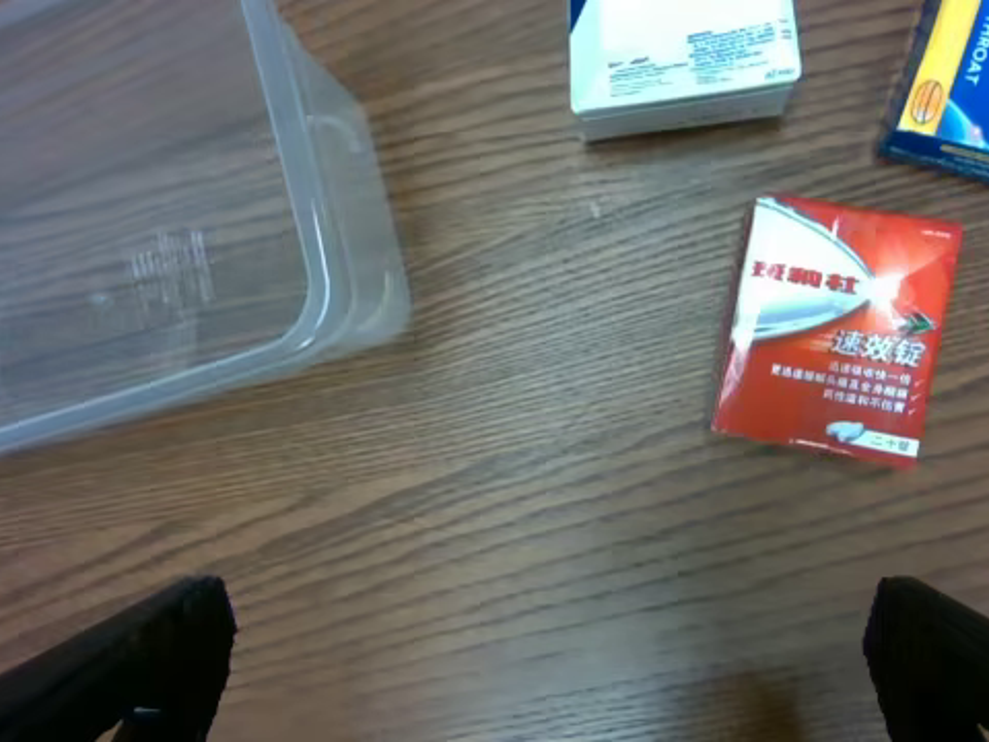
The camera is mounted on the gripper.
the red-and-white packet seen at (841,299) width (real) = 7 centimetres
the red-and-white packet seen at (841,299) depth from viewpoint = 23 centimetres
